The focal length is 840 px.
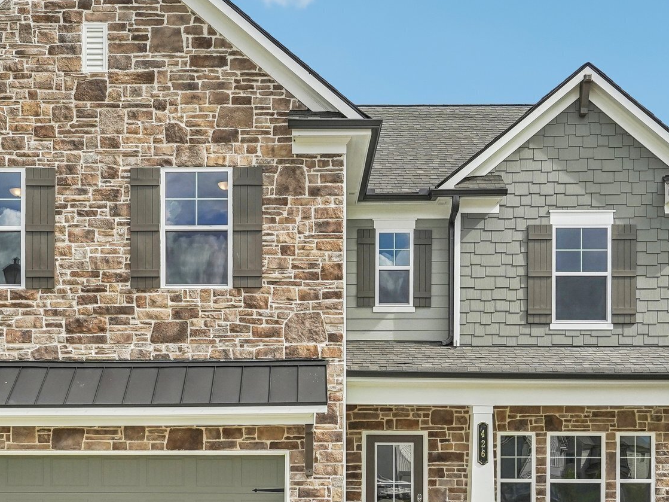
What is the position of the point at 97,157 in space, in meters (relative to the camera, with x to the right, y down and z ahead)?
(-3.01, -1.18, 10.54)

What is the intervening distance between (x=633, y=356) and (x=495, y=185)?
3308 millimetres

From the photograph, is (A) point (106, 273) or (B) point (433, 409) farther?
(B) point (433, 409)

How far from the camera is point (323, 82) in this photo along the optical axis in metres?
10.6

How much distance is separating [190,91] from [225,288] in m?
2.54

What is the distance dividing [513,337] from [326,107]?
16.6ft

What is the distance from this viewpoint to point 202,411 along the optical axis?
970 cm

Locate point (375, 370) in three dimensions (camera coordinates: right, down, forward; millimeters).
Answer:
(567, 1685, 11776)

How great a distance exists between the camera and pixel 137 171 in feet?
34.6

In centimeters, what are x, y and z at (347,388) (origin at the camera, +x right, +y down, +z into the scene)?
(17, 195, 1182)

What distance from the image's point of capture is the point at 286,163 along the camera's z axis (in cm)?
1070

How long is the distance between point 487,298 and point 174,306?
211 inches

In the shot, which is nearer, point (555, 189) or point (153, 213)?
point (153, 213)

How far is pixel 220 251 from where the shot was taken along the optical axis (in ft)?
34.9

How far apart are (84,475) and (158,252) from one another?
298 cm

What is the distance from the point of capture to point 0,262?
10409 millimetres

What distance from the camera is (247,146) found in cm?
1067

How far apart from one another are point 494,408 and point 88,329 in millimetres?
6345

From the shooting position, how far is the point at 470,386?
1199 centimetres

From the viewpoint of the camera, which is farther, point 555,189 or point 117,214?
point 555,189

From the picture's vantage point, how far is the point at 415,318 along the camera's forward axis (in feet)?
44.8
